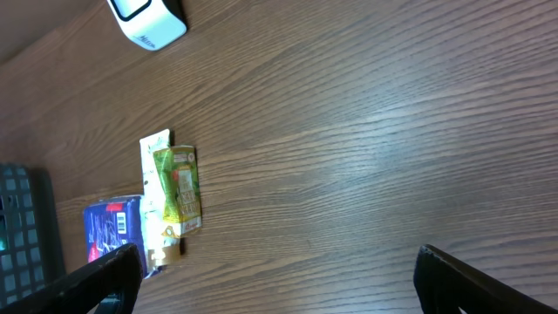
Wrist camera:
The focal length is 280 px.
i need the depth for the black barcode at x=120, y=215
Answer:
449 mm
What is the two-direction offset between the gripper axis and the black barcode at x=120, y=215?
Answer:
251 mm left, then 201 mm down
